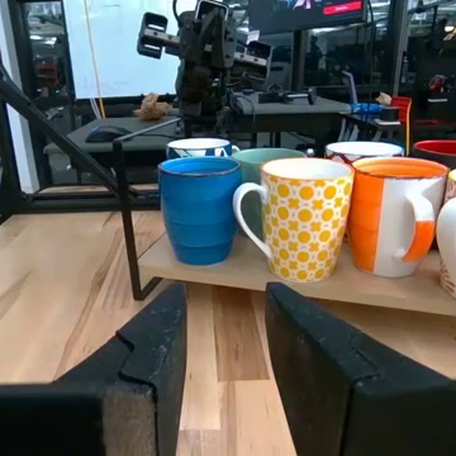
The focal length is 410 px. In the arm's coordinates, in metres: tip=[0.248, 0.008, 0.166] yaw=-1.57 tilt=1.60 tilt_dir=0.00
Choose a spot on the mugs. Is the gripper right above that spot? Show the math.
Mugs: at (310, 217)
Where the gripper would land: below the picture
Error right in the picture ≈ 0.091 m
Error up in the picture ≈ 0.248 m
Picture right, in the arm's axes = (cos(yaw), sin(yaw)) = (cos(-1.57), sin(-1.57)) = (0.001, -1.000)
Picture up, in the arm's axes = (-sin(yaw), cos(yaw)) = (1.000, 0.001)
Move = error right · picture right + error up · picture up = 0.091 · (0.001, -1.000) + 0.248 · (1.000, 0.001) = (0.248, -0.091) m
Target = tip + move = (0.248, 0.008) + (0.248, -0.091) = (0.496, -0.083) m
Length of the move = √(0.248² + (-0.091)²) = 0.264 m
Lined up (within 0.02 m)? 0.264 ≥ 0.02, so no
